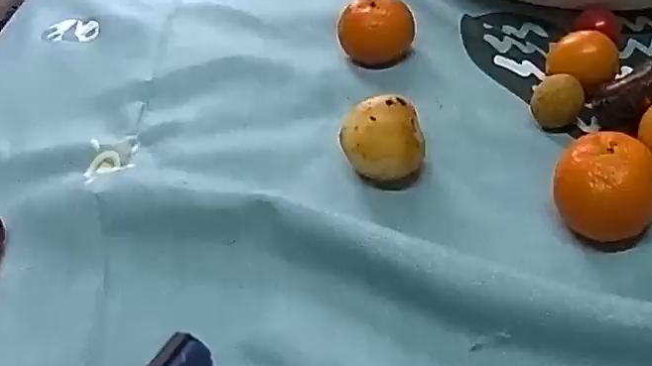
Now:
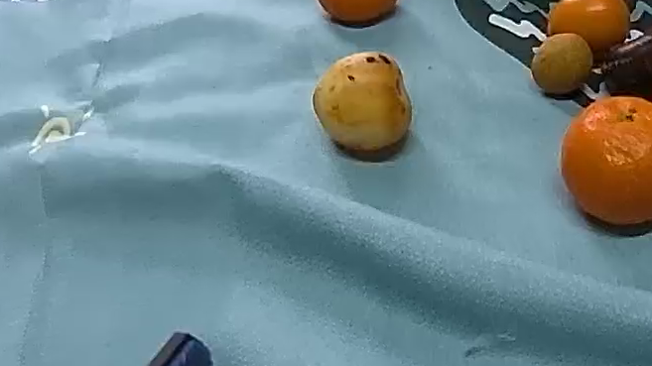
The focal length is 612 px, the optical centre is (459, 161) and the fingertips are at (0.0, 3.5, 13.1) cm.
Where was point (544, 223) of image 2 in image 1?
[538, 240]
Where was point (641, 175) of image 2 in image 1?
[619, 199]
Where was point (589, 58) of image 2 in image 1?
[581, 95]
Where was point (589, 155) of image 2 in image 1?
[576, 183]
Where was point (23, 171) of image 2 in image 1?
[79, 198]
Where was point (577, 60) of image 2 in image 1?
[570, 98]
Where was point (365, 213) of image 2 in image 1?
[386, 234]
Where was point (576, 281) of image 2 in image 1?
[562, 289]
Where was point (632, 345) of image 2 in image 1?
[609, 342]
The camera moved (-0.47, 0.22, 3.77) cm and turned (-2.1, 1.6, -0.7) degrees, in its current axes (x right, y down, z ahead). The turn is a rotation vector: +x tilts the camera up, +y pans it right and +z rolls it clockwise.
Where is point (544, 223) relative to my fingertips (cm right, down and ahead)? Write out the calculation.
Same point in image 1: (538, 240)
Lens distortion: small
With the camera's turn undone = (538, 240) rotated by (2.1, -1.6, 0.7) degrees = (520, 218)
Shift in x = 520 - 544 = -24 px
Pixels from centre = 520 - 459 = 61 px
Depth = (focal length × move right - pixels from centre × move ahead) / shift = (612 × (-0.47) - 61 × 3.77) / (-24) = (-287.64 - 229.97) / (-24) = -517.61 / (-24) = 21.6 cm
Right of the camera = (x - centre x) × depth / focal length = (544 - 459) × 21.6 / 612 = 3.0 cm
Down from the camera = (y - centre y) × depth / focal length = (223 - 161) × 21.6 / 612 = 2.2 cm
From the fingertips = (right, down, depth) - fingertips = (3.0, 2.2, 21.6) - (0.0, 3.5, 13.1) = (3.0, -1.3, 8.5) cm
Would the fingertips close on that exact spot? no
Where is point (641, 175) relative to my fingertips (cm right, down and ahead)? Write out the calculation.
Same point in image 1: (619, 199)
Lens distortion: small
With the camera's turn undone = (619, 199) rotated by (2.1, -1.6, 0.7) degrees = (600, 178)
Shift in x = 600 - 641 = -41 px
Pixels from centre = 600 - 459 = 141 px
Depth = (focal length × move right - pixels from centre × move ahead) / shift = (612 × (-0.47) - 141 × 3.77) / (-41) = (-287.64 - 531.57) / (-41) = -819.21 / (-41) = 20.0 cm
Right of the camera ≈ 6.1 cm
Down from the camera ≈ 0.4 cm
From the fingertips = (right, down, depth) - fingertips = (6.1, 0.4, 20.0) - (0.0, 3.5, 13.1) = (6.1, -3.1, 6.9) cm
Would the fingertips close on that exact spot? no
